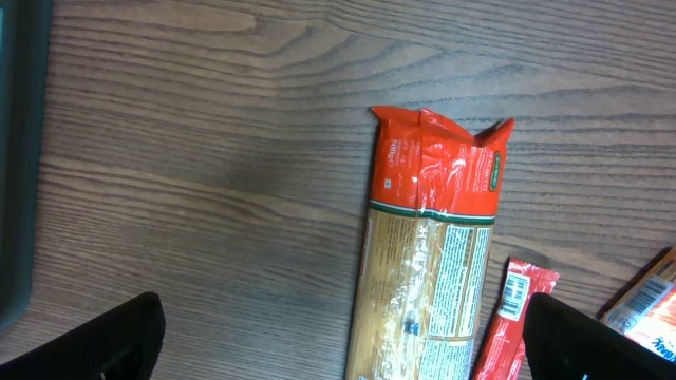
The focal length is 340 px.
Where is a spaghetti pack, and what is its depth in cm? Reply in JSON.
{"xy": [429, 263], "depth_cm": 21.5}
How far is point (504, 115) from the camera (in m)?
0.238
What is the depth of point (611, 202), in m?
0.243
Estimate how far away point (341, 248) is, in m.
0.252
